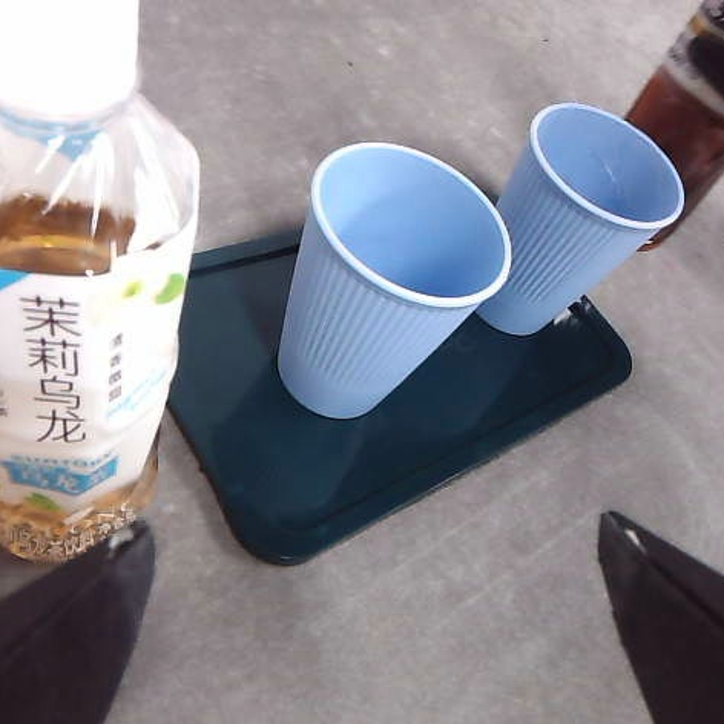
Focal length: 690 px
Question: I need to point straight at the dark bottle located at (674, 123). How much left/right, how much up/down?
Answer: 16.1 cm right and 6.3 cm up

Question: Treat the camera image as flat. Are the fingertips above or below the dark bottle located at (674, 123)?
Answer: below

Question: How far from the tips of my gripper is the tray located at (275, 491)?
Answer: 19.0 cm

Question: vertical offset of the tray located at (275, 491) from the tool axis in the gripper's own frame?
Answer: 8.7 cm down

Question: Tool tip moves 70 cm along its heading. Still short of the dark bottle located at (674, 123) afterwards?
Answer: no

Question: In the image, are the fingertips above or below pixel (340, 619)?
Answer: above

